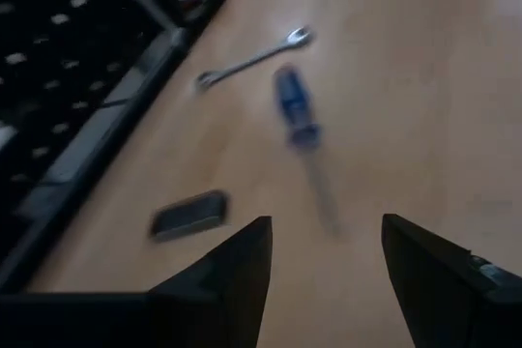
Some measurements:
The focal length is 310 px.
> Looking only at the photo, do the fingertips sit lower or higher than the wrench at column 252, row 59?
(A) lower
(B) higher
A
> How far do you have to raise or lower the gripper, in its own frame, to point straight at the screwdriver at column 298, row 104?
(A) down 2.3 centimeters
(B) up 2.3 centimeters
B
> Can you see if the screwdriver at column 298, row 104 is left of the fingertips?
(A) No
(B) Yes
B
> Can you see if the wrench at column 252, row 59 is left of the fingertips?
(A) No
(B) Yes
B
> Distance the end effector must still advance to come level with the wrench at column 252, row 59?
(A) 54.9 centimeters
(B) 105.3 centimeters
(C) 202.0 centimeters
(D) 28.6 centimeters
D
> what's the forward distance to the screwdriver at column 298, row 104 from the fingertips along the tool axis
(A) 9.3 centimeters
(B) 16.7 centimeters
B
